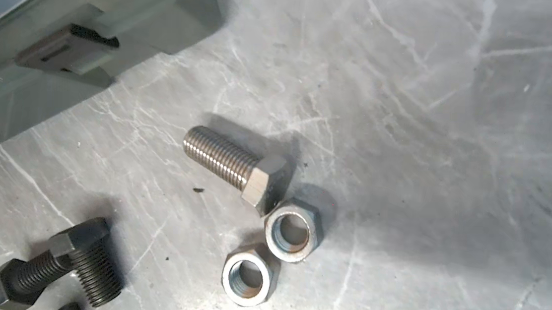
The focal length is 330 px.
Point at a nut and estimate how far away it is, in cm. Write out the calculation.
Location: (290, 247)
Edges: (271, 251), (316, 209)
Span in pixels = sqrt((316 - 271)**2 + (251 - 209)**2) = 62 px
True span ~ 2.7 cm
Distance from the camera = focal length * true span / span in pixels = 330 * 2.7 / 62 = 14.4 cm
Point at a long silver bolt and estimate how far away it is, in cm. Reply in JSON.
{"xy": [260, 177], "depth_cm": 13.6}
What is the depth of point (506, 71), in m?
0.133
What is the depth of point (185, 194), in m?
0.171
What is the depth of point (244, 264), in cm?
16.1
